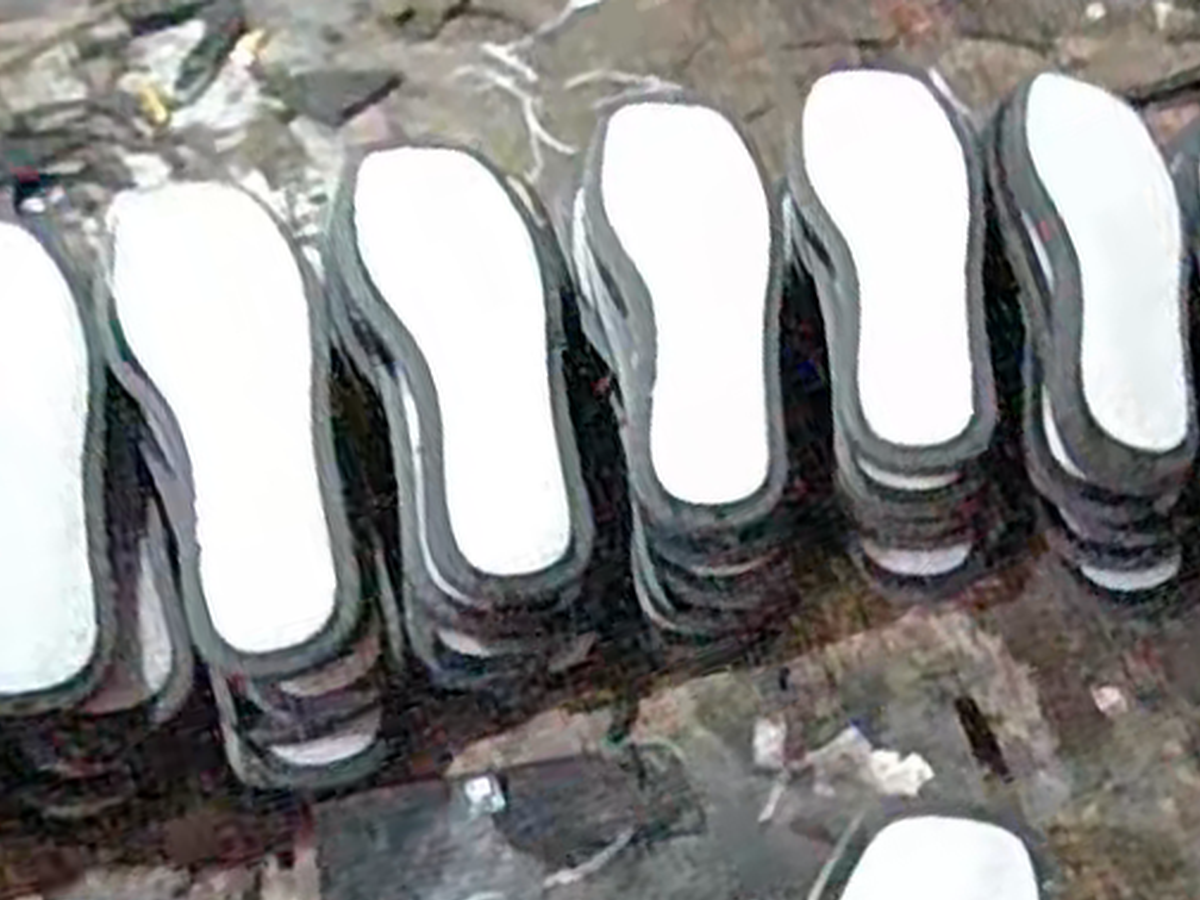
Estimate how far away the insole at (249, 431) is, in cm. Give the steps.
Endpoints: (192, 181), (268, 678)
Physical size ≈ 21.0 cm
Size in the image = √((268 - 192)² + (678 - 181)²) = 503 px
Focal length ≈ 1470 px
Depth = focal length × physical size / size in the image = 1470 × 21.0 / 503 = 61.4 cm
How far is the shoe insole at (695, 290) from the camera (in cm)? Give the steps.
Endpoints: (662, 100), (736, 528)
Physical size ≈ 19.2 cm
Size in the image = √((736 - 662)² + (528 - 100)²) = 434 px
Depth = focal length × physical size / size in the image = 1470 × 19.2 / 434 = 65.0 cm
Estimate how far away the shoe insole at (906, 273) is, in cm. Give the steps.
Endpoints: (872, 68), (919, 474)
Physical size ≈ 18.4 cm
Size in the image = √((919 - 872)² + (474 - 68)²) = 409 px
Depth = focal length × physical size / size in the image = 1470 × 18.4 / 409 = 66.1 cm
